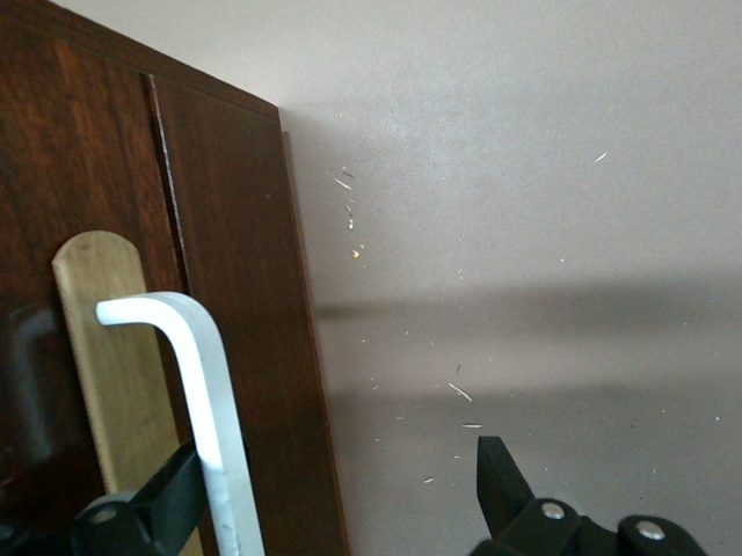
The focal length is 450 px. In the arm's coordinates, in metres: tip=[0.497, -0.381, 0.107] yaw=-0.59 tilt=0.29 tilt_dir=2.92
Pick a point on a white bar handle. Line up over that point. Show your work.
White bar handle: at (209, 394)
Spot straight below the gripper: (408, 349)
Gap right in the image ~ -0.028 m
Gap up in the image ~ 0.037 m (measured in the arm's xy plane; from this camera angle, the point appears below the landing spot)
Image right, in the arm's axes = (cos(yaw), sin(yaw)) = (cos(-0.59), sin(-0.59)) = (0.831, -0.556)
Image up, in the arm's axes = (-sin(yaw), cos(yaw)) = (0.556, 0.831)
Move = gap right * image right + gap up * image up = -0.028 * (0.831, -0.556) + 0.037 * (0.556, 0.831) = (-0.003, 0.046) m
New position = tip + move = (0.497, -0.381) + (-0.003, 0.046) = (0.494, -0.335) m
Distance to move = sqrt((-0.003)**2 + 0.046**2) = 0.046 m
Lined up already (within 0.02 m)? 0.046 >= 0.02, so no
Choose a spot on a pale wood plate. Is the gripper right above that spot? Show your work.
Pale wood plate: at (110, 348)
Spot straight below the gripper: (408, 349)
Gap right in the image ~ -0.061 m
Gap up in the image ~ 0.048 m
Image right, in the arm's axes = (cos(yaw), sin(yaw)) = (cos(-0.59), sin(-0.59)) = (0.831, -0.556)
Image up, in the arm's axes = (-sin(yaw), cos(yaw)) = (0.556, 0.831)
Move = gap right * image right + gap up * image up = -0.061 * (0.831, -0.556) + 0.048 * (0.556, 0.831) = (-0.024, 0.074) m
New position = tip + move = (0.497, -0.381) + (-0.024, 0.074) = (0.473, -0.307) m
Distance to move = sqrt((-0.024)**2 + 0.074**2) = 0.078 m
Lined up (within 0.02 m)? 0.078 >= 0.02, so no
